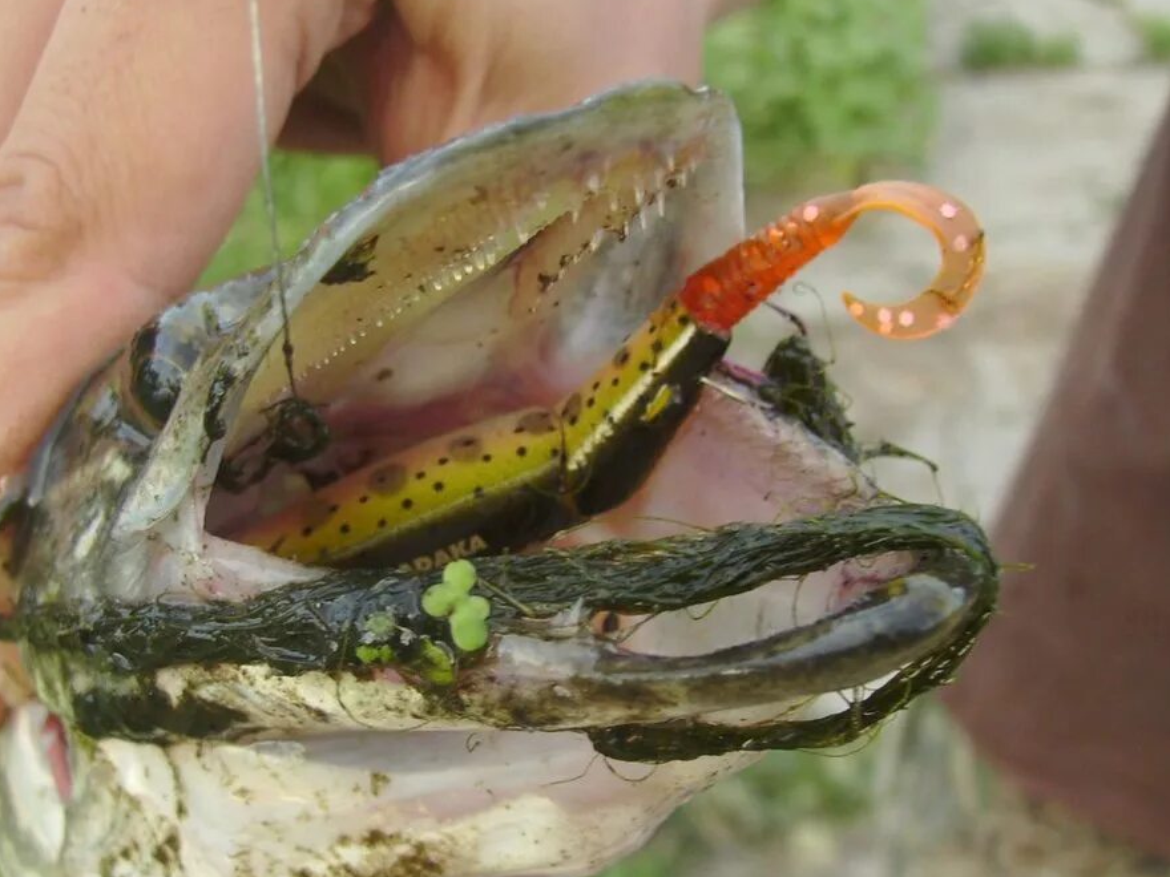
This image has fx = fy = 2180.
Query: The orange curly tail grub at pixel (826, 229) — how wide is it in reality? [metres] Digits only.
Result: 0.013
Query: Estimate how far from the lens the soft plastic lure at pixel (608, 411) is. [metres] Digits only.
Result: 0.237
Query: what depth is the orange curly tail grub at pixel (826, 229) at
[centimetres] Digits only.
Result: 22.3
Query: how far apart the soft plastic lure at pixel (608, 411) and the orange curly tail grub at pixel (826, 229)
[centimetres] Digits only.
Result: 3.2
